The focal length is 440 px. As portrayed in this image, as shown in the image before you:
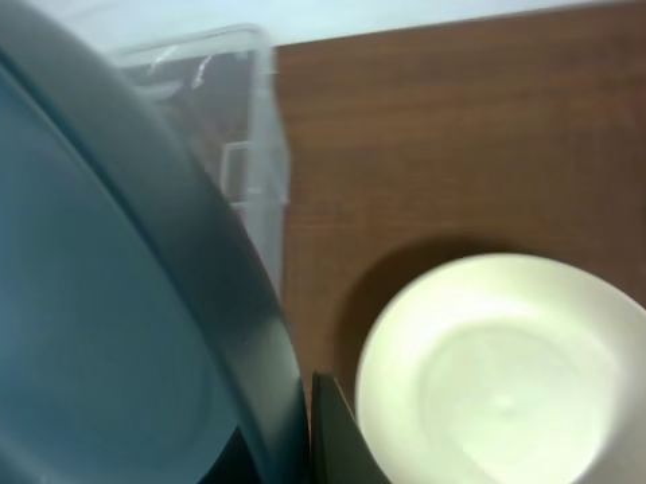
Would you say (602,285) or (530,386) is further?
(530,386)

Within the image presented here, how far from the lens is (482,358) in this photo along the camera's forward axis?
34.2 centimetres

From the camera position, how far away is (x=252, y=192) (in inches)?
11.42

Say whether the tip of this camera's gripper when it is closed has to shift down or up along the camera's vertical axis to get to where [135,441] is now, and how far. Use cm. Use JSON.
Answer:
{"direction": "down", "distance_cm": 3.0}

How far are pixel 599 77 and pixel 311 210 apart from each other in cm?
29.4

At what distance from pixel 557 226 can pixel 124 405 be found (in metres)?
0.357

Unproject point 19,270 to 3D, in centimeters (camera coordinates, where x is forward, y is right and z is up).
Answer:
(12.3, -9.1, -0.9)

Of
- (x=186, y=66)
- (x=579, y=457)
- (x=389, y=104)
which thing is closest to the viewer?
(x=579, y=457)

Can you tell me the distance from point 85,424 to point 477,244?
1.064ft

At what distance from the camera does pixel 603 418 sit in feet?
1.033

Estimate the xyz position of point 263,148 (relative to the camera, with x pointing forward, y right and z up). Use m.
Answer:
(0.315, -0.044, 0.068)

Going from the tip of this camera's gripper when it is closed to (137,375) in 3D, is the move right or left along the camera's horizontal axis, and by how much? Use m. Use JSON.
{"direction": "left", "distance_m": 0.048}

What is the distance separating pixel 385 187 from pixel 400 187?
0.014 m

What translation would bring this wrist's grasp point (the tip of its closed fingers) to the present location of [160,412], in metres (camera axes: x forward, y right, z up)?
(0.035, -0.041, -0.018)

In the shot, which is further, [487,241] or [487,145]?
[487,145]

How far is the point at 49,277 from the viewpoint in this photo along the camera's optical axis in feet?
0.398

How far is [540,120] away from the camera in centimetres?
41.6

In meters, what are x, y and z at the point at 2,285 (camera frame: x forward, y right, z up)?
(0.126, -0.099, -0.014)

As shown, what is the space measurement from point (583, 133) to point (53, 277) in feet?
1.416

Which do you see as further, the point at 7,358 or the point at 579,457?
the point at 579,457

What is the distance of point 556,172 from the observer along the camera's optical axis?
0.393 meters

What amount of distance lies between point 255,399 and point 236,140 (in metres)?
0.427

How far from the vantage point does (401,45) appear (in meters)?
0.484

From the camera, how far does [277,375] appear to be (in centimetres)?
7.5

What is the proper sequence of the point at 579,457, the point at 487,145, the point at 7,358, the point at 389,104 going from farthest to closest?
the point at 389,104
the point at 487,145
the point at 579,457
the point at 7,358

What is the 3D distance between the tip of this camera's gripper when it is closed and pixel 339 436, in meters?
0.027

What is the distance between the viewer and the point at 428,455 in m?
0.323
